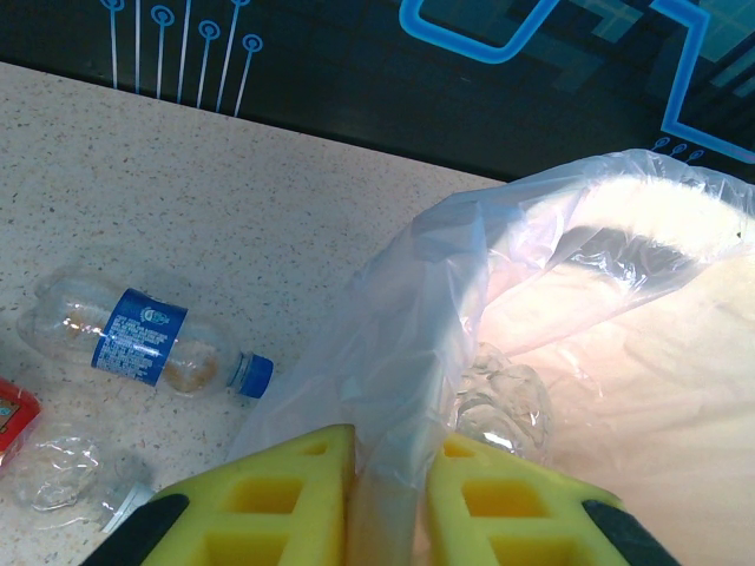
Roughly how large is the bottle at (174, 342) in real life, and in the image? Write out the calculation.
True size ≈ 15.6 cm
Edge pixels: (36, 304), (271, 370)
Apparent size = √((271 − 36)² + (370 − 304)²) = 244 px
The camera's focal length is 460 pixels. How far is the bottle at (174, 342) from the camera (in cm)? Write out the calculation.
Depth = focal length × true size ÷ apparent size = 460 × 15.6 ÷ 244 = 29.4 cm
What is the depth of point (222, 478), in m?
0.068
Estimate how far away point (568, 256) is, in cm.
17.8
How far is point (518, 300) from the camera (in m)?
0.203
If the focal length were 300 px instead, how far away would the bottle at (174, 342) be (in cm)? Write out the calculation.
Depth = focal length × true size ÷ apparent size = 300 × 15.6 ÷ 244 = 19.2 cm
